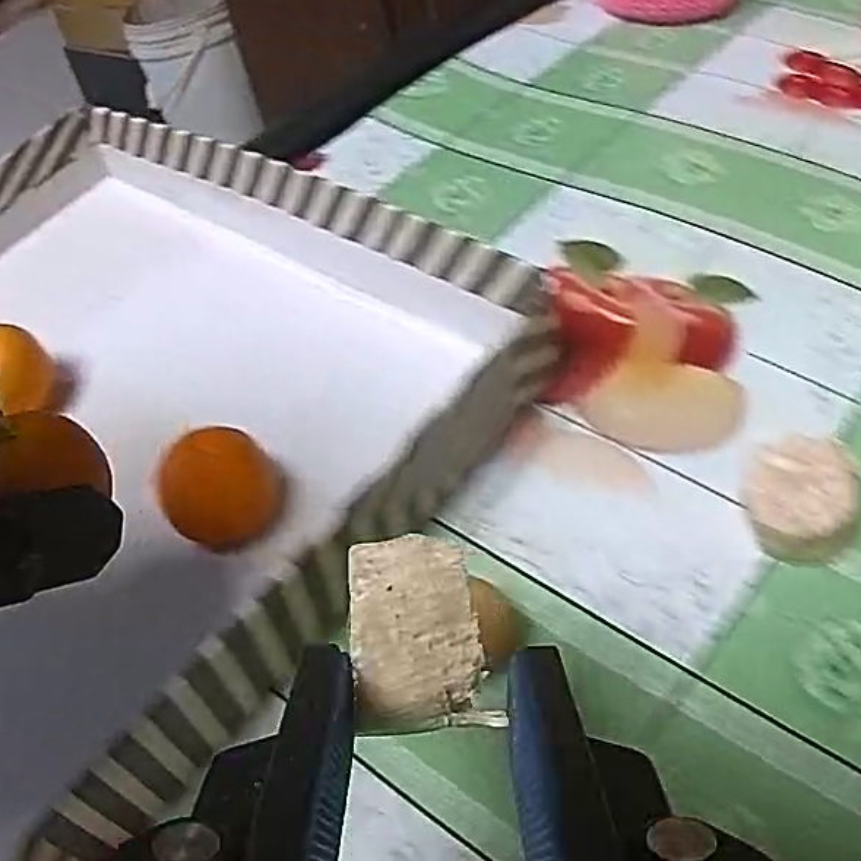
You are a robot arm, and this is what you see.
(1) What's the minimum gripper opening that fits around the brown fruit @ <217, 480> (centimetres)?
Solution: To fit around the brown fruit @ <217, 480>, the fingers should spread 3.0 centimetres.
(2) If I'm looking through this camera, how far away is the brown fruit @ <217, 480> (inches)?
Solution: The depth of the brown fruit @ <217, 480> is 8.5 inches.
